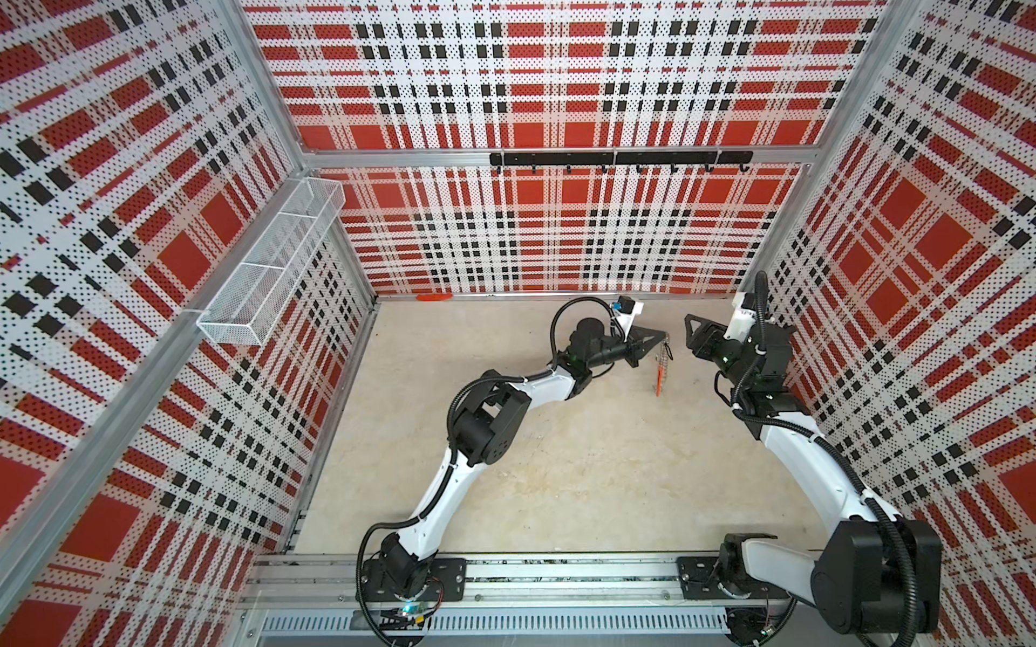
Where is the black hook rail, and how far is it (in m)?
(638, 159), 0.908 m
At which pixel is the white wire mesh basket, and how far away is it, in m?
(247, 307), 0.703 m
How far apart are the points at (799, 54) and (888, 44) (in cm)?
14.8
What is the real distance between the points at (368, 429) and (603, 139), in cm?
87.2
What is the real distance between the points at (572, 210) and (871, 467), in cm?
88.7
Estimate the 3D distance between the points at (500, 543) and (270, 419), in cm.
54.6
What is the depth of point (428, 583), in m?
0.740
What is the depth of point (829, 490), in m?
0.460
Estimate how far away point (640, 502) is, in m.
0.847
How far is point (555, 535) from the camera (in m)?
0.810
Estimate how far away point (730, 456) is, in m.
0.905
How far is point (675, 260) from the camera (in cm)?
121.6
